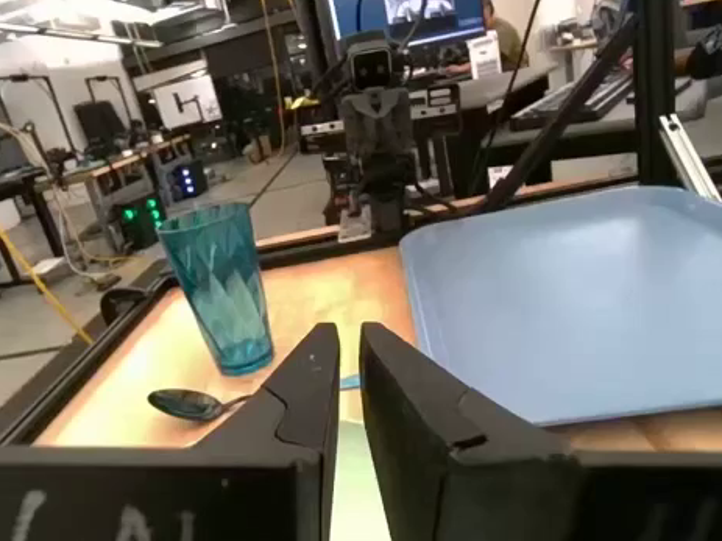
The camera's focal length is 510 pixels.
- If arms enter from the left and right edges of the photo and the nearer arm always does the grasp, should the left arm take the spoon near column 191, row 406?
= yes
- If you guide a person sharing the camera's view toward the spoon near column 191, row 406 by clock directions, with 12 straight ahead, is it closer to 3 o'clock or 9 o'clock?
= 9 o'clock
- Which side of centre, left or right, is the only one the cup near column 208, row 237 is absent from?
= right
- The cup near column 208, row 237 sits toward which compass direction, west or east, if this photo was taken with the camera level and looking south?
= east
